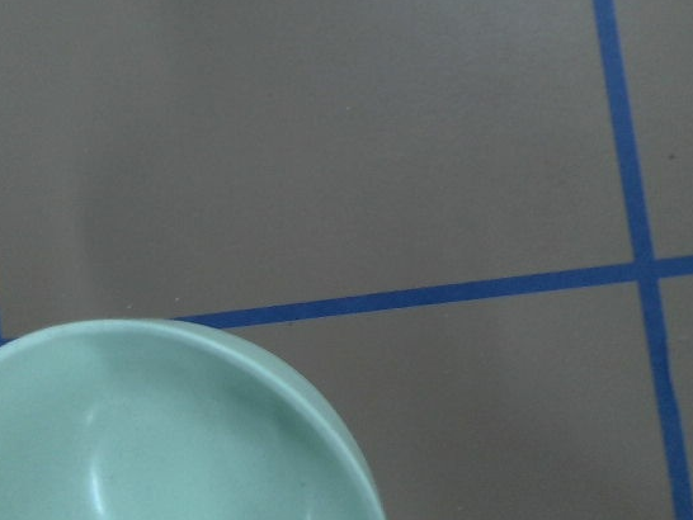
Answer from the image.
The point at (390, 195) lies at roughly 0.33 m from the camera.
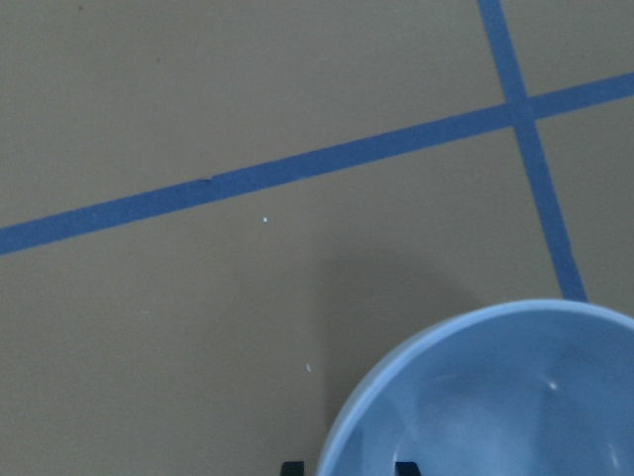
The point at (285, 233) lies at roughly 0.19 m from the camera.
